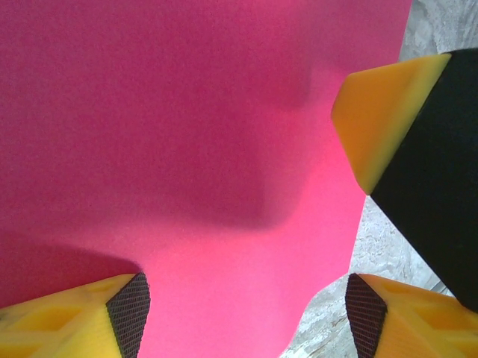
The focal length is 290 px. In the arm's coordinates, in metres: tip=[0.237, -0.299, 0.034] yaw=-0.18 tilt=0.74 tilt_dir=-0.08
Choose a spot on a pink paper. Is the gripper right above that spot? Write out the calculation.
Pink paper: pixel (172, 151)
Going straight down, the gripper lands at: (208, 259)
Error right in the image ≈ -0.011 m
Error up in the image ≈ 0.044 m
Image right, in the arm's axes = (cos(yaw), sin(yaw)) = (cos(-0.18), sin(-0.18)) = (0.984, -0.179)
Image up, in the arm's axes = (-sin(yaw), cos(yaw)) = (0.179, 0.984)
Move = error right × image right + error up × image up = -0.011 × (0.984, -0.179) + 0.044 × (0.179, 0.984) = (-0.003, 0.045) m
New position = tip + move = (0.237, -0.299) + (-0.003, 0.045) = (0.234, -0.254) m
Distance to move = √((-0.003)² + 0.045²) = 0.045 m
Lined up (within 0.02 m)? 0.045 ≥ 0.02, so no
